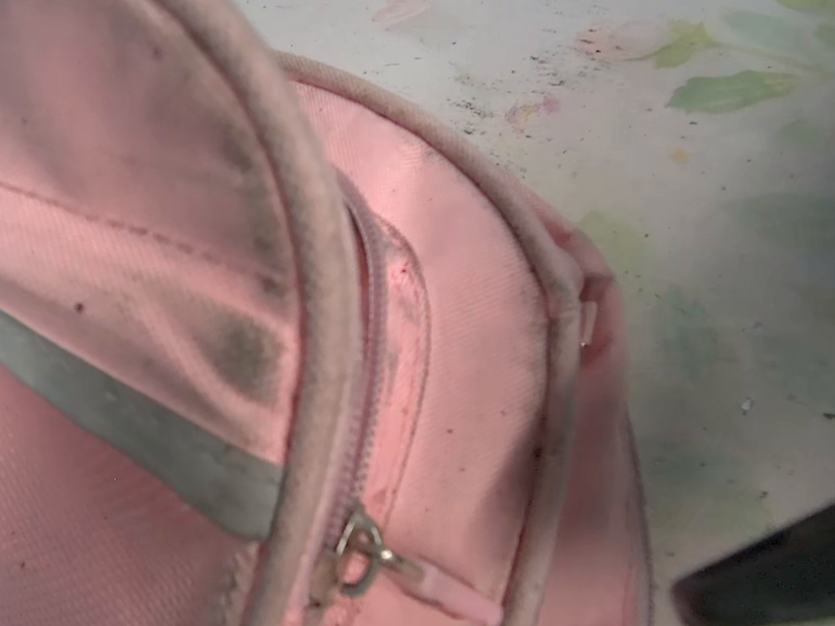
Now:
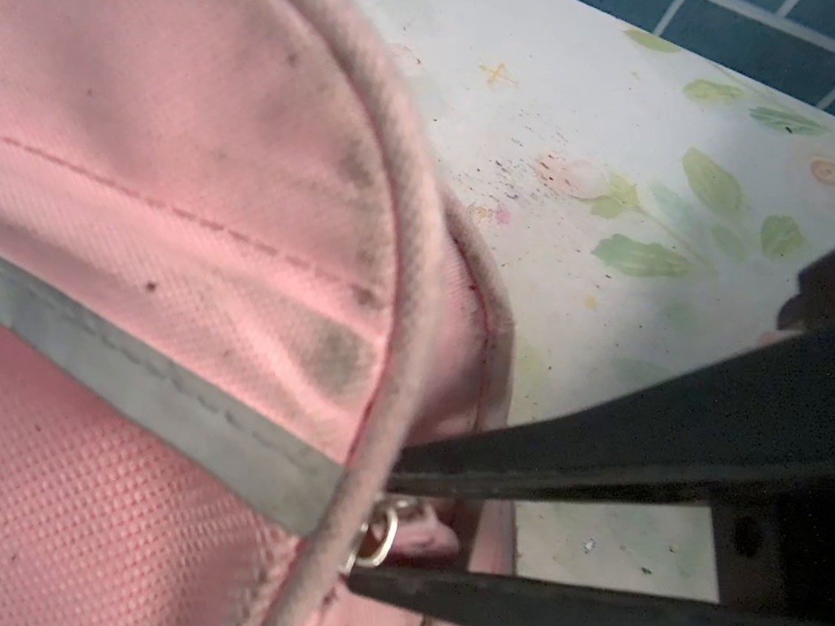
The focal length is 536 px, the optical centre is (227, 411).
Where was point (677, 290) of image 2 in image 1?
[787, 108]
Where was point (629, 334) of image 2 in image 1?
[737, 172]
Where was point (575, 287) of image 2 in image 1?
[656, 146]
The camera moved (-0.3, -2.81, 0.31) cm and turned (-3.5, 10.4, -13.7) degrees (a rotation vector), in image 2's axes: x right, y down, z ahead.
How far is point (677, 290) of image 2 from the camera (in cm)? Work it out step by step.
Match in image 1: (787, 108)
Lens distortion: small, but non-square pixels can throw off triangulation
Depth ~ 28.6 cm
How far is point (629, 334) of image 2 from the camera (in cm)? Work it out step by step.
Match in image 1: (737, 172)
Lens distortion: small, but non-square pixels can throw off triangulation
Depth ~ 27.3 cm
